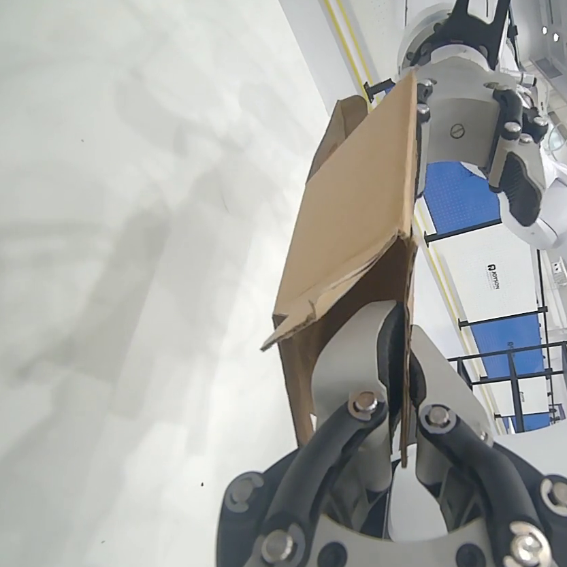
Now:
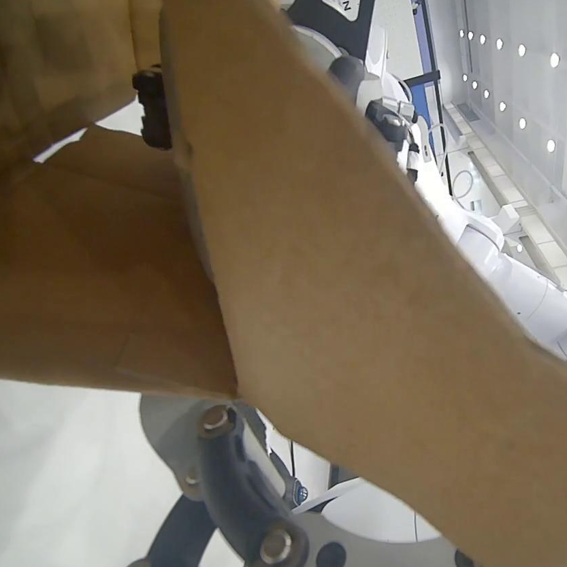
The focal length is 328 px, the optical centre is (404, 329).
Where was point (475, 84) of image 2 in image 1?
[556, 37]
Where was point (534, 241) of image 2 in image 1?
out of view
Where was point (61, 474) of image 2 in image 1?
[195, 404]
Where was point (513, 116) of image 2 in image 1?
out of view
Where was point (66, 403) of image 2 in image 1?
[198, 348]
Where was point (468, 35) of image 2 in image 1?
out of view
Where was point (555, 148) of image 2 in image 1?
out of view
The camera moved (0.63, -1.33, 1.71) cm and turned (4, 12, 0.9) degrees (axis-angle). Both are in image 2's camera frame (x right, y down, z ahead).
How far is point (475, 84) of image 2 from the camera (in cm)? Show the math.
Same point in image 1: (556, 37)
Lens distortion: too large to triangulate
Depth ≈ 624.5 cm
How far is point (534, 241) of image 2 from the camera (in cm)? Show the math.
Same point in image 1: out of view, so can't triangulate
Depth ≈ 581.4 cm
